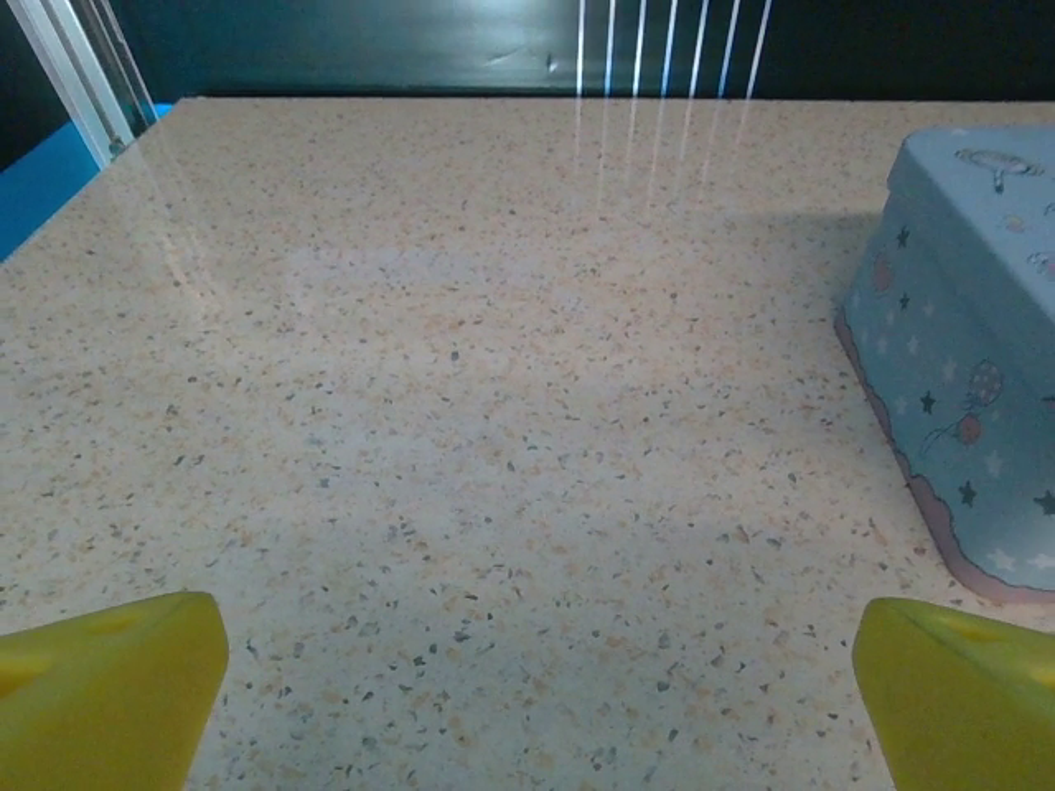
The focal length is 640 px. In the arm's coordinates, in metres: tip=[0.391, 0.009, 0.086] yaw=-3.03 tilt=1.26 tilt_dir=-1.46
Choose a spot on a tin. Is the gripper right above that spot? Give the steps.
Tin: at (971, 379)
Where the gripper would land: (536, 779)
Error right in the image: about 0.115 m
Error up in the image: about 0.082 m
Image right, in the arm's axes = (cos(yaw), sin(yaw)) = (cos(-3.03), sin(-3.03)) = (-0.994, -0.111)
Image up, in the arm's axes = (-sin(yaw), cos(yaw)) = (0.111, -0.994)
Move = error right * image right + error up * image up = 0.115 * (-0.994, -0.111) + 0.082 * (0.111, -0.994) = (-0.105, -0.094) m
New position = tip + move = (0.391, 0.009) + (-0.105, -0.094) = (0.286, -0.085) m
Distance to move = sqrt((-0.105)^2 + (-0.094)^2) = 0.141 m
Lined up (within 0.02 m)? 0.141 >= 0.02, so no
